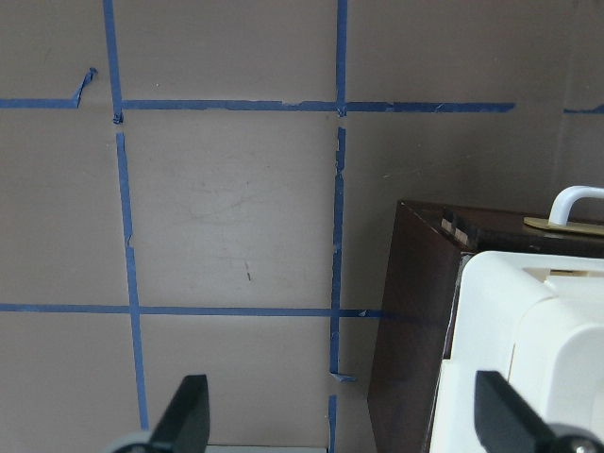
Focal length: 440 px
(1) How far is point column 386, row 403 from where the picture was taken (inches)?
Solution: I'd say 17.4 in.
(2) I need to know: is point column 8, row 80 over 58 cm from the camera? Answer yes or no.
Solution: No.
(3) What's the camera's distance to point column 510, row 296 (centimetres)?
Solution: I'd estimate 22.9 cm.
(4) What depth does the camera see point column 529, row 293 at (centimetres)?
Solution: Close to 22.1 cm.
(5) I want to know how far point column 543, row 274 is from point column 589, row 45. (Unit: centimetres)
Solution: They're about 33.2 cm apart.
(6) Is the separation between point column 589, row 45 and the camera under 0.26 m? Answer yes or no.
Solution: No.
